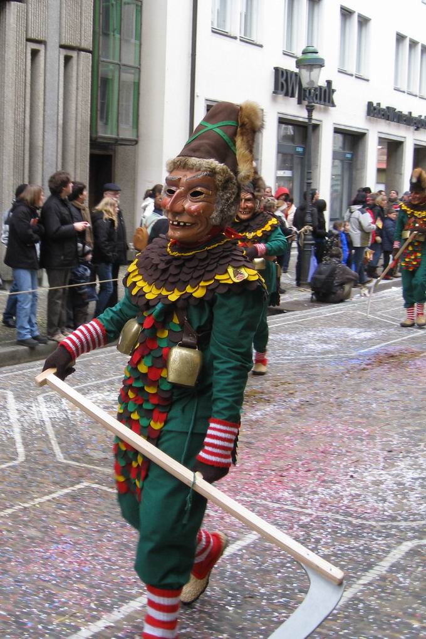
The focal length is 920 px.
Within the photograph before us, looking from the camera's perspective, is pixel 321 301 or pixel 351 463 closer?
pixel 351 463

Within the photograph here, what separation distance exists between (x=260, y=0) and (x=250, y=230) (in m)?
14.5

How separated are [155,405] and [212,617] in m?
1.06

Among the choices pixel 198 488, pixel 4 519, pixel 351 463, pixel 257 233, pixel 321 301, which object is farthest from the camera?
pixel 321 301

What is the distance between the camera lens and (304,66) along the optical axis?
16.5m

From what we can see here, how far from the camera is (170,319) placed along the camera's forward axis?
3.46 m

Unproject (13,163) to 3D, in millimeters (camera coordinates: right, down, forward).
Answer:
(-3101, -2429, 14273)

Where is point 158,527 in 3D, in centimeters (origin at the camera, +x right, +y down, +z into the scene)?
(-19, 73, 324)

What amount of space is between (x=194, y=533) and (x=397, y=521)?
2061 mm

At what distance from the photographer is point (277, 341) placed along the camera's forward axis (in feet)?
36.3

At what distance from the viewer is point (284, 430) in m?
6.89

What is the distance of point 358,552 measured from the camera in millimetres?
4609

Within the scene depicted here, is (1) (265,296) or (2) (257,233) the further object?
(2) (257,233)

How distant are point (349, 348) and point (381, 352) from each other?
1.33ft

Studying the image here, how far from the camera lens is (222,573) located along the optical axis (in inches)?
169

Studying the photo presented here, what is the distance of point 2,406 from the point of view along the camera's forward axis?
7367mm

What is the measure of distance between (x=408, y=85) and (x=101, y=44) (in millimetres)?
17393

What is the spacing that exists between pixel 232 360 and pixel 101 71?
14.7 metres

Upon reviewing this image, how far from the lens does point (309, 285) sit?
55.6 feet

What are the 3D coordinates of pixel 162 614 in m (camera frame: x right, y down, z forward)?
(-0.18, 1.06, 3.30)

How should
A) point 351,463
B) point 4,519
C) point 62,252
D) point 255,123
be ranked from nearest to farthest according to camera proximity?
1. point 255,123
2. point 4,519
3. point 351,463
4. point 62,252

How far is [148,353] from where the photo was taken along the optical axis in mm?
3449
